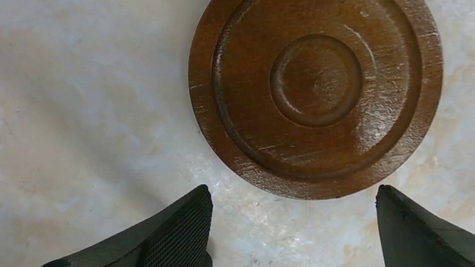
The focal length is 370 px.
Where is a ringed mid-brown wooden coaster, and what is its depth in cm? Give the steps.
Location: (316, 60)
Endpoints: (188, 71), (441, 71)
Size in pixels = 441 − 188 = 253 px
Physical size ≈ 10.9 cm
Distance from the camera = focal length × physical size ÷ size in pixels = 370 × 10.9 ÷ 253 = 15.9 cm
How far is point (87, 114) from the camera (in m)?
0.174
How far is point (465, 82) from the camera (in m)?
0.172
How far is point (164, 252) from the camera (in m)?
0.093
